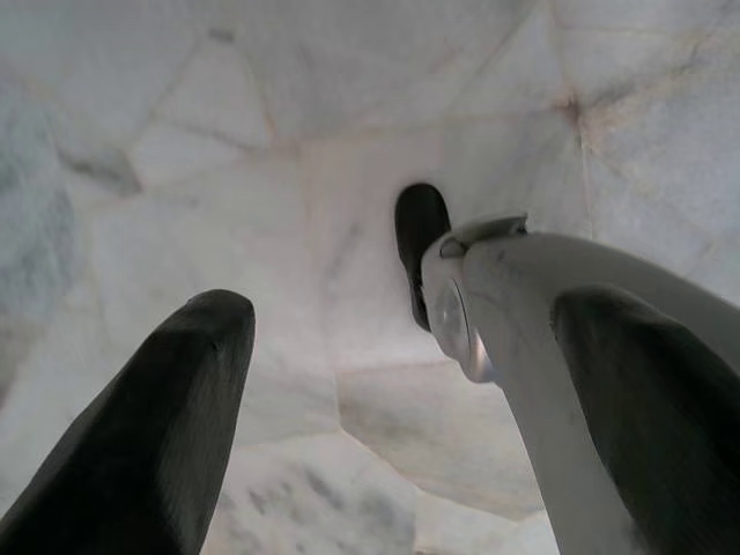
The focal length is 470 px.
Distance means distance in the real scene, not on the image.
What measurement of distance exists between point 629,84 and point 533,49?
0.427 ft

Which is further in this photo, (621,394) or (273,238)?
(273,238)

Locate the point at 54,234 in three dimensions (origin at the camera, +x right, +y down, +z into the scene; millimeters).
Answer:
(-441, -61, 638)

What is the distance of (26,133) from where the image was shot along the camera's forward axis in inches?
24.27

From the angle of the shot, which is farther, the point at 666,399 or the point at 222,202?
the point at 222,202

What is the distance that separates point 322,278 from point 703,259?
0.509m

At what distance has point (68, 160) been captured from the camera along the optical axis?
0.619 m

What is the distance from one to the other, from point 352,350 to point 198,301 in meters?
0.565

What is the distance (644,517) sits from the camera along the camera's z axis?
0.072m

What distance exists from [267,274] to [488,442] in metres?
0.389

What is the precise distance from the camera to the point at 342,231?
621 millimetres

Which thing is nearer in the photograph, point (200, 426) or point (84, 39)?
point (200, 426)

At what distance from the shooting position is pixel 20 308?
2.162ft

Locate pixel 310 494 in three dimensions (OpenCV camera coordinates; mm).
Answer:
(-96, 319, 690)

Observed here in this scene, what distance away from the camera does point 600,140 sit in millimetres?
597

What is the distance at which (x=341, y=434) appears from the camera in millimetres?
672

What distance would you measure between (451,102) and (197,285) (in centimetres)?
41.4

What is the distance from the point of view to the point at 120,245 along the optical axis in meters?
0.635

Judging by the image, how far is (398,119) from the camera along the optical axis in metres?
0.595

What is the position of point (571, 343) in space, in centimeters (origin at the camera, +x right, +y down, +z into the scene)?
(3.9, 1.3, 9.4)

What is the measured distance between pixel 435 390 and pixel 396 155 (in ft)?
1.063
